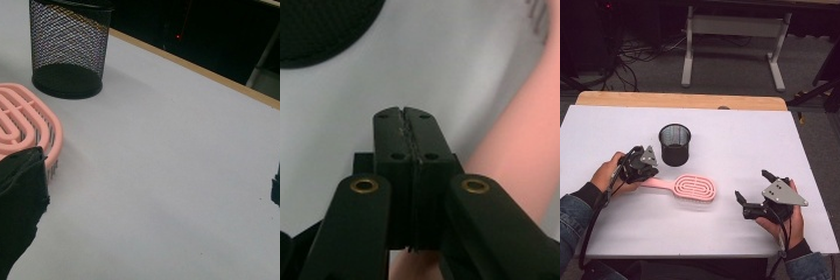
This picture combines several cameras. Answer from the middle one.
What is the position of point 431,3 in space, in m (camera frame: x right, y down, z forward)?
(0.004, -0.056, 0.136)

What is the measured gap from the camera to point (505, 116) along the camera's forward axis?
3.80 inches

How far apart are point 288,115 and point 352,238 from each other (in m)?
0.09

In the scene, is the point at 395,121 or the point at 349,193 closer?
the point at 349,193

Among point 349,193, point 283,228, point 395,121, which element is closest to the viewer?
point 349,193

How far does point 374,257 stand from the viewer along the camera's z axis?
0.05 m

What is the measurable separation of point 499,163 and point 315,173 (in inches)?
2.79

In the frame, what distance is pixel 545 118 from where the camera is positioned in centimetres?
9.6

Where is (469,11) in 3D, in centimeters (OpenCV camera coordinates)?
(1.9, -5.2, 13.4)

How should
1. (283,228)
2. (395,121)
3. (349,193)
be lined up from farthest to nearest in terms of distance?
(283,228), (395,121), (349,193)

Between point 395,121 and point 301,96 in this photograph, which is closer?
point 395,121

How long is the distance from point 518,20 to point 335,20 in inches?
2.78

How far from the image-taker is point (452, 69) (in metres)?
0.13

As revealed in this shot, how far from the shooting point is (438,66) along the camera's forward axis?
13.0 cm

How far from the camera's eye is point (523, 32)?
5.14 inches

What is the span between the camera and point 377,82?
0.13 meters

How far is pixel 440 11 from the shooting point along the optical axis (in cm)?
13.5

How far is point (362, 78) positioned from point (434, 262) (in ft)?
0.26

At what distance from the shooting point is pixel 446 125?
0.12 metres

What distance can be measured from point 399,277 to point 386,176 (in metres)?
0.03

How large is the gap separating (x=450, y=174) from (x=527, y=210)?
2.3 centimetres

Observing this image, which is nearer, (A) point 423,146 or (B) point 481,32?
(A) point 423,146

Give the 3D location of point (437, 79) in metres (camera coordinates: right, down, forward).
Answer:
(0.006, -0.023, 0.128)
